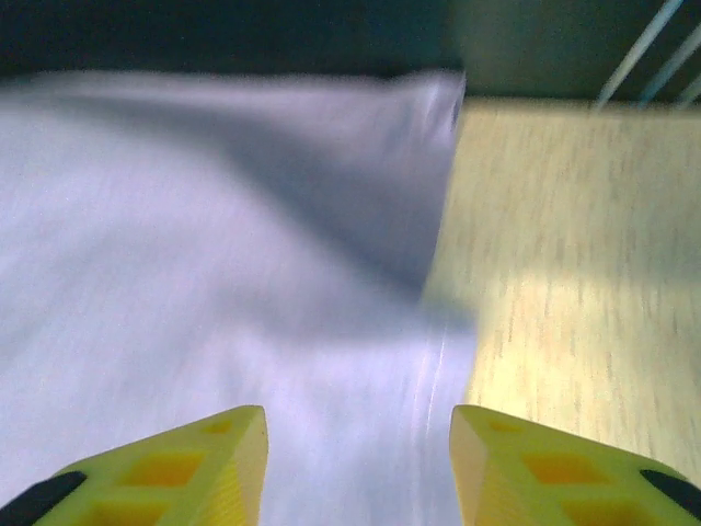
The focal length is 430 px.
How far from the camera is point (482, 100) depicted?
211 mm

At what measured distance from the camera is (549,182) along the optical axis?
0.654 ft

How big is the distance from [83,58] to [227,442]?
219 millimetres

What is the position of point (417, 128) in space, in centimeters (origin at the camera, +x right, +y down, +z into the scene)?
(3.2, -6.8, 21.1)

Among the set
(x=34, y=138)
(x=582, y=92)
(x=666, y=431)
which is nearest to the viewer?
(x=666, y=431)

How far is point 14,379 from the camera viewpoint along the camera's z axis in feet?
0.64

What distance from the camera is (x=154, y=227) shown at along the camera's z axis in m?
0.21

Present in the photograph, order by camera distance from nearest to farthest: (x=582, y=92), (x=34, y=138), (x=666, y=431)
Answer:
(x=666, y=431)
(x=582, y=92)
(x=34, y=138)

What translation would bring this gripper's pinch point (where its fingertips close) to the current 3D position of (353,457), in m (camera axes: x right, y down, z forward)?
(-0.001, 0.044, 0.083)

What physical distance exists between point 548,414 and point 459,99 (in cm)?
15.0

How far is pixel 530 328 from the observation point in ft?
0.60

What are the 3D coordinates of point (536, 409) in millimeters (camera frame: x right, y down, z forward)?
(76, 58, 175)

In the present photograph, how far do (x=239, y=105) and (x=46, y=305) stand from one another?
5.34 inches

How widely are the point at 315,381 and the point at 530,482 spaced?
132mm

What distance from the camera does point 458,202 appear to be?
20.0cm

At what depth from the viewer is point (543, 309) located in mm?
185

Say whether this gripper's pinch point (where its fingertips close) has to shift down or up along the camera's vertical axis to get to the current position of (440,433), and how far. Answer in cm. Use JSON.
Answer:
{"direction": "down", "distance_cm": 3.4}

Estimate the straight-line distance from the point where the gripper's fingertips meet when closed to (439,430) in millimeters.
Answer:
96

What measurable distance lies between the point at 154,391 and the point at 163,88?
0.15 m

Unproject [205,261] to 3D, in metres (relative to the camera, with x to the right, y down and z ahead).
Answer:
(-0.069, -0.003, 0.202)

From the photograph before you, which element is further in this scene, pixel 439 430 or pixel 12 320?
pixel 12 320

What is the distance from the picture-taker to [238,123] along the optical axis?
219mm

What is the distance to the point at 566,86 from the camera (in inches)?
7.78

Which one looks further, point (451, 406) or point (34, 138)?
point (34, 138)

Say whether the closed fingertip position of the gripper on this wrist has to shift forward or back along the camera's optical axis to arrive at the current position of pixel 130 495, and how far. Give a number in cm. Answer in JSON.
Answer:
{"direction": "back", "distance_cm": 3.4}

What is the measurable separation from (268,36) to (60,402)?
0.19 meters

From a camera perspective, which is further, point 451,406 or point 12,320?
point 12,320
